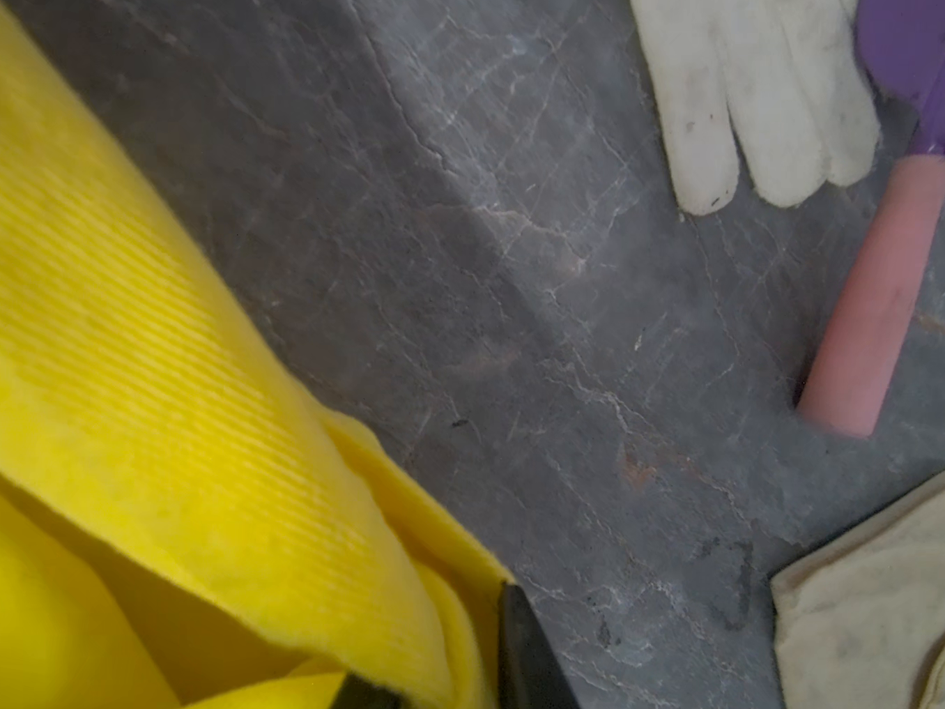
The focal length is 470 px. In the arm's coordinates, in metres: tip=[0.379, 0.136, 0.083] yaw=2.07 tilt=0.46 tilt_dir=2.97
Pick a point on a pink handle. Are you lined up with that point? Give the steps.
Pink handle: pixel (886, 291)
Where the gripper would land: (392, 486)
Error right in the picture: about 0.185 m
Error up in the picture: about 0.063 m
Picture right, in the arm's axes = (cos(yaw), sin(yaw)) = (cos(2.07), sin(2.07)) = (-0.479, 0.878)
Picture up, in the arm's axes = (-sin(yaw), cos(yaw)) = (-0.878, -0.479)
Move = error right * picture right + error up * picture up = 0.185 * (-0.479, 0.878) + 0.063 * (-0.878, -0.479) = (-0.144, 0.132) m
Goal = tip + move = (0.379, 0.136) + (-0.144, 0.132) = (0.235, 0.268) m
Length of the move = sqrt((-0.144)^2 + 0.132^2) = 0.195 m
Lined up (within 0.02 m)? 0.195 >= 0.02, so no
